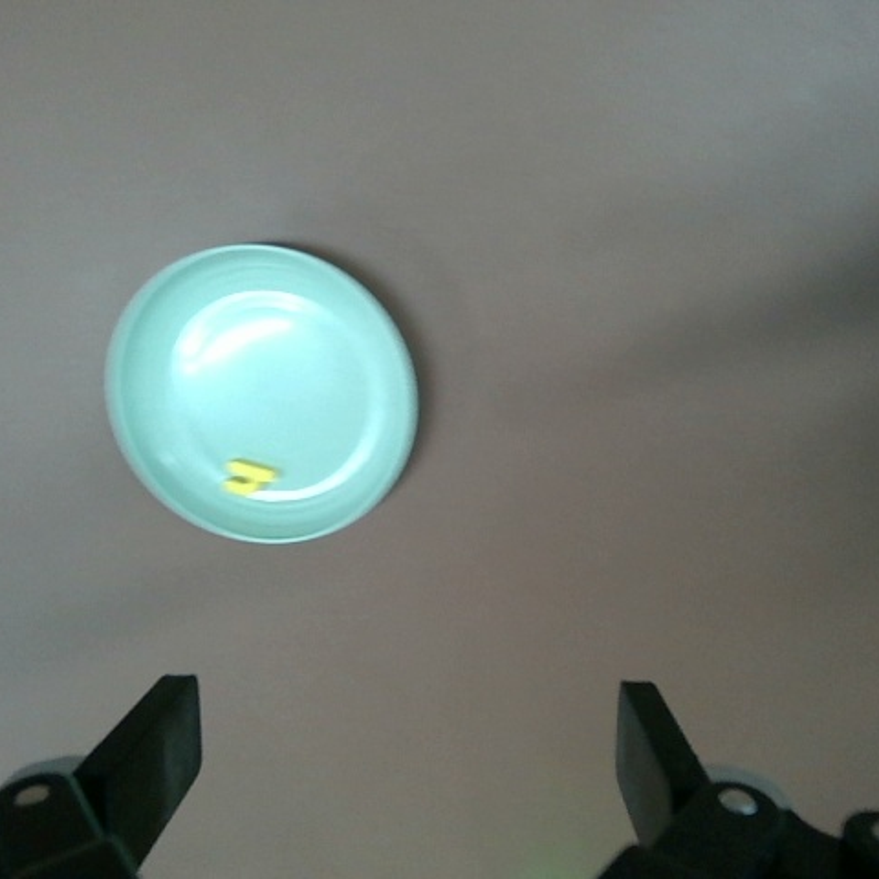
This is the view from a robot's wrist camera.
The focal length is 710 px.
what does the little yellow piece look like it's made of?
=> plastic or foam, by the look
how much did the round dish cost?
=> can't tell from the photo
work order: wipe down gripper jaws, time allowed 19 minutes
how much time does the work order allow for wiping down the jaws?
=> 19 minutes
Do I correct left or right to get aligned with the green plate seen at 288,330?
=> left
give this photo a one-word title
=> dish
Based on the hand-eye camera, up or down to aim at the green plate seen at 288,330?
=> up
